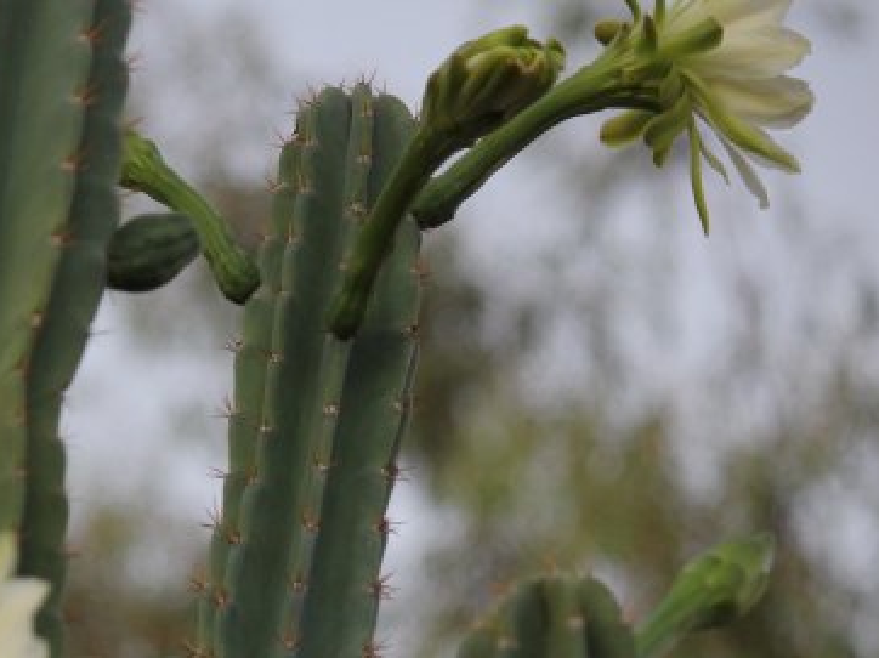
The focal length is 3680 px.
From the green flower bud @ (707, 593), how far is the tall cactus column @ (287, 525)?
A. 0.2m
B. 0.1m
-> A.
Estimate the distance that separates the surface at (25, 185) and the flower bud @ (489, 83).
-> 0.2m
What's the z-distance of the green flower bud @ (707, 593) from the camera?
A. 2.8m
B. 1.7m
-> B.
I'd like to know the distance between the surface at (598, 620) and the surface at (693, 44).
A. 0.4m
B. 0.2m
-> A.
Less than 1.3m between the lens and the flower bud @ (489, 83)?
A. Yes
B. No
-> B.
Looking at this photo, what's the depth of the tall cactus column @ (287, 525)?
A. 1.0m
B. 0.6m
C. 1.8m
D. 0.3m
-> C.
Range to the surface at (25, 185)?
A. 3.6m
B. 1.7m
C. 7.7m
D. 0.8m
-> B.
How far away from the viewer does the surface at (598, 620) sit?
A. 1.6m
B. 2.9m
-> A.
